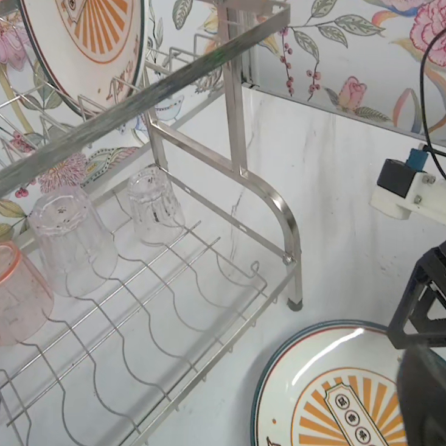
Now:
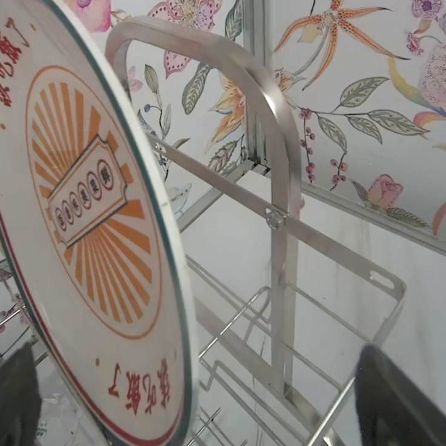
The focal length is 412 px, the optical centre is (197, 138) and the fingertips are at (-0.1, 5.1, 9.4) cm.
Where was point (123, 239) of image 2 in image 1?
out of view
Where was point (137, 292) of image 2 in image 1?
[116, 23]
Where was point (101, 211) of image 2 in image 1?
out of view
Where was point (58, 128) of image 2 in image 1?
out of view
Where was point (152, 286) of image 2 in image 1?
[126, 15]
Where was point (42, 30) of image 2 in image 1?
out of view
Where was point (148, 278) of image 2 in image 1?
[124, 10]
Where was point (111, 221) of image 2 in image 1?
out of view
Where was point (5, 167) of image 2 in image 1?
out of view
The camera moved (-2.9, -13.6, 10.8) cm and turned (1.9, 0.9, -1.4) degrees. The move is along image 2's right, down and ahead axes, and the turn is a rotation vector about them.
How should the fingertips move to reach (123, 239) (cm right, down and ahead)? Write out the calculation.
In image 1: out of view, so can't triangulate
Depth ≈ 17.3 cm
Right of the camera ≈ -3.1 cm
Down from the camera ≈ 4.0 cm
Offset = (right, down, depth) - fingertips = (-3.1, 4.0, 17.3) - (-0.1, 5.1, 9.4) = (-3.0, -1.1, 7.9) cm
Between the fingers? no
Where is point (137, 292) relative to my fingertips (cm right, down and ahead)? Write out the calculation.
In image 1: (116, 23)
Lens distortion: small, but non-square pixels can throw off triangulation
Depth ≈ 17.6 cm
Right of the camera ≈ -2.6 cm
Down from the camera ≈ 6.2 cm
Offset = (right, down, depth) - fingertips = (-2.6, 6.2, 17.6) - (-0.1, 5.1, 9.4) = (-2.5, 1.1, 8.2) cm
Between the fingers? no
